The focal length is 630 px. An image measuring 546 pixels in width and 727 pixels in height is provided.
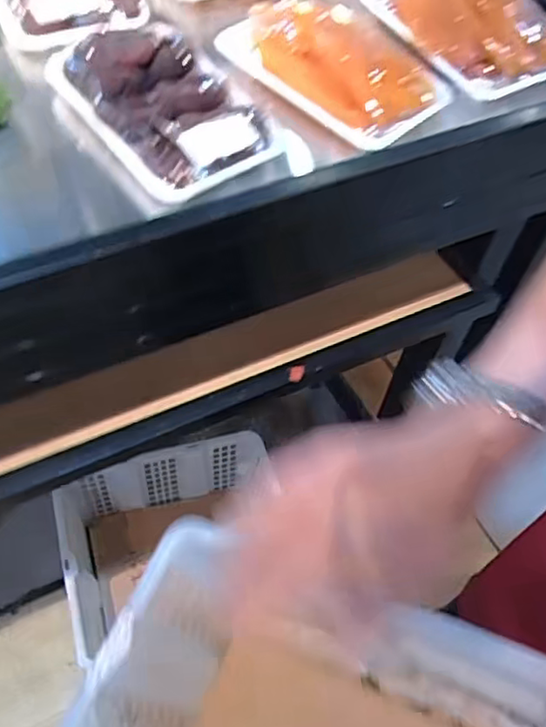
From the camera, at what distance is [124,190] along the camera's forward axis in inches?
19.41

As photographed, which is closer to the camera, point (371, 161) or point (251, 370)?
point (371, 161)

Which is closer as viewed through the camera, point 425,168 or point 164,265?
point 164,265

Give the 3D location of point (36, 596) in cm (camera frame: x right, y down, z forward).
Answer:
(-40.7, 40.3, 102.5)

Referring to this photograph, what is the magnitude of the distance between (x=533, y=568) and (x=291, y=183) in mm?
326

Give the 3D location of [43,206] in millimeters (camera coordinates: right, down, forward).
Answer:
(-173, -114, 488)

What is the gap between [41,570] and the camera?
3.419 ft

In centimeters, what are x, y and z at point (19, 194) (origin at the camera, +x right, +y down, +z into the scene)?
(-19.2, -12.4, 48.9)

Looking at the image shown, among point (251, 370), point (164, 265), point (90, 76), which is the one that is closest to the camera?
point (164, 265)

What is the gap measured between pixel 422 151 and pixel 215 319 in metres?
0.21

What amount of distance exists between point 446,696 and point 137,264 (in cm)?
40.6

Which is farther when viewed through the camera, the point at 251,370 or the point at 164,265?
the point at 251,370

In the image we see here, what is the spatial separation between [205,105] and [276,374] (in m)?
0.26

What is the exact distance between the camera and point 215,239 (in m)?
0.46

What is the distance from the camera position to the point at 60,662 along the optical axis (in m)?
0.96

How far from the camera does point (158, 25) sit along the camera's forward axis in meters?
0.57

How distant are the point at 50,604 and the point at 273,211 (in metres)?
0.84

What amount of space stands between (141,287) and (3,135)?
176 mm

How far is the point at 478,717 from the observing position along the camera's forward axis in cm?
46.9

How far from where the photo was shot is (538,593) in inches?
17.31

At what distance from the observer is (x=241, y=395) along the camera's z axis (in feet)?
2.07

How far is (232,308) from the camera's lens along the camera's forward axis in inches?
20.93

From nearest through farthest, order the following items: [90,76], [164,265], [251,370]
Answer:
[164,265] → [90,76] → [251,370]
